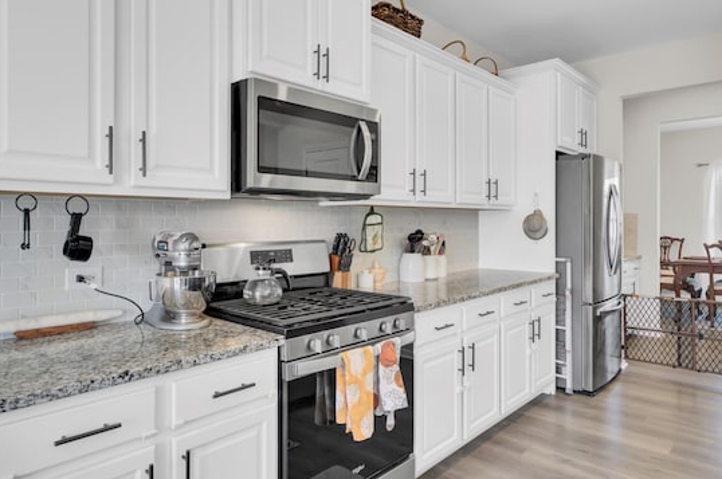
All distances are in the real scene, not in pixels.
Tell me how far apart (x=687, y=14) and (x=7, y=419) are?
174 inches

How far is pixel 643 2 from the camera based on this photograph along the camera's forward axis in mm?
3391

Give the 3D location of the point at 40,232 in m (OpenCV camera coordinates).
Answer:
(-1.09, -0.02, 1.72)

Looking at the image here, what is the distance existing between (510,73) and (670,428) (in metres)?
2.62

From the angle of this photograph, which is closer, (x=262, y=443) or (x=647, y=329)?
(x=262, y=443)

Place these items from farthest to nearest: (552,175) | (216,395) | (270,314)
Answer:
(552,175) > (270,314) > (216,395)

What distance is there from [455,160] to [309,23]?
1.39 meters

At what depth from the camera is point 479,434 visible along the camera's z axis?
112 inches

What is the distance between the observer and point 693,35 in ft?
13.3

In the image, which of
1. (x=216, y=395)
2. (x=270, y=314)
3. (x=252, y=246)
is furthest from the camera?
(x=252, y=246)

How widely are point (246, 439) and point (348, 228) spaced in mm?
1519

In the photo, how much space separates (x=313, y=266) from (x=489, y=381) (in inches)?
47.5

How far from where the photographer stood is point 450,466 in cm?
266

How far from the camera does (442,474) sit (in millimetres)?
2575

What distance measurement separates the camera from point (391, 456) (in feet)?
7.12

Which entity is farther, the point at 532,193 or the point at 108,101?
the point at 532,193

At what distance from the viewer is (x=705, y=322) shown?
6031 millimetres

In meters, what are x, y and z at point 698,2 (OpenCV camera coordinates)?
(2.22, -1.56, 3.41)

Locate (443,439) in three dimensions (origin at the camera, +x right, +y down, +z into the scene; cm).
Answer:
(41, 99, 254)

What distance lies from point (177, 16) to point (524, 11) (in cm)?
256

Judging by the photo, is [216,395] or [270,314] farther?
[270,314]

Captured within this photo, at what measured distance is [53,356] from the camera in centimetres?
143

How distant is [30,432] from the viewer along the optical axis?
3.76ft
